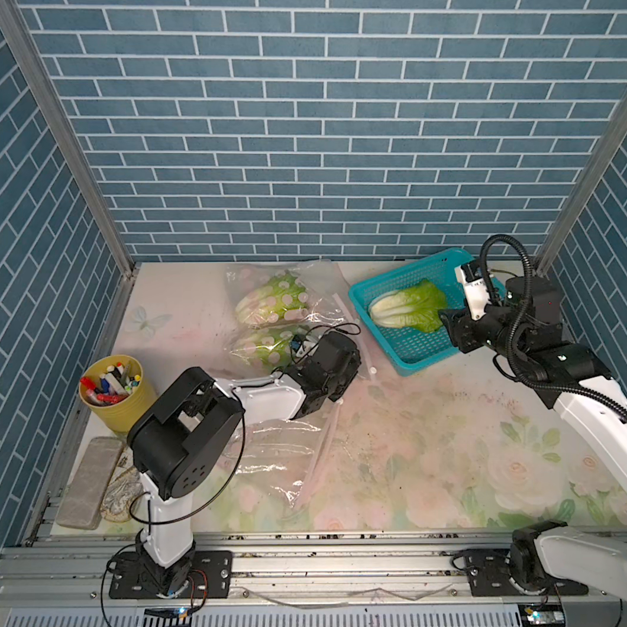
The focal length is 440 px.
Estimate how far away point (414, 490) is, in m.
0.85
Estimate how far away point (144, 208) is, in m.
1.13
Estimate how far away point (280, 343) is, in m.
0.93
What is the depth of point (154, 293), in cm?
118.5
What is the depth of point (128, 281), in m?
1.25
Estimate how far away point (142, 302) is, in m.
1.16
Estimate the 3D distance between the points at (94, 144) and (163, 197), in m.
0.19
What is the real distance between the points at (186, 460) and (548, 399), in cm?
44.5
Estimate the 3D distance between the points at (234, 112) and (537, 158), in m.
0.70
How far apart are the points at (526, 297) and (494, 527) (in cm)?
48.8
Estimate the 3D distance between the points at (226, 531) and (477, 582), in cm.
44.8
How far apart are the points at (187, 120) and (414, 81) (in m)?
0.49
